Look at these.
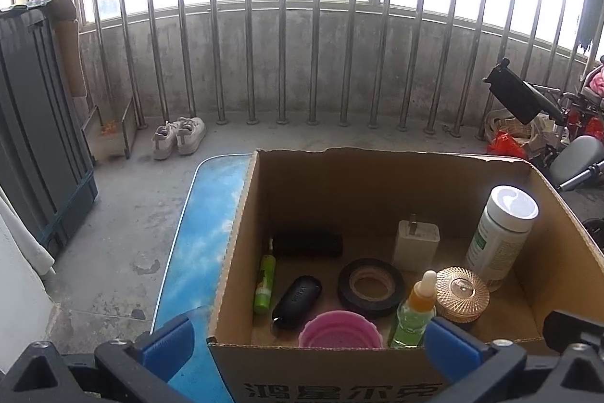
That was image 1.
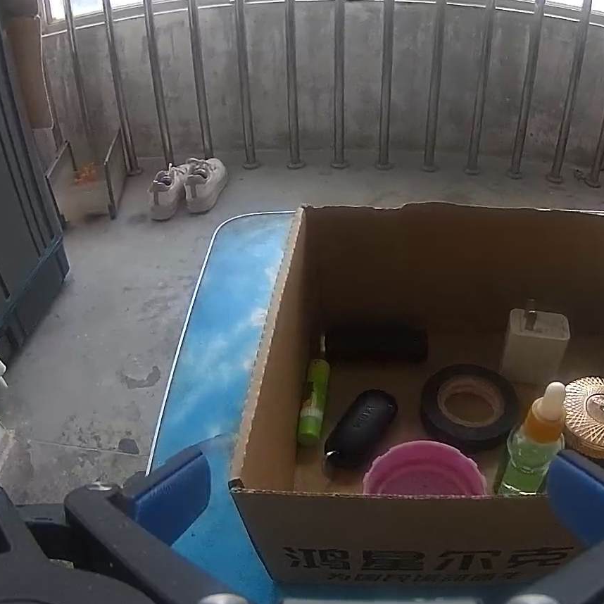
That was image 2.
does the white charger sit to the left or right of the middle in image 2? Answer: right
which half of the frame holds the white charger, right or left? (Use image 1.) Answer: right
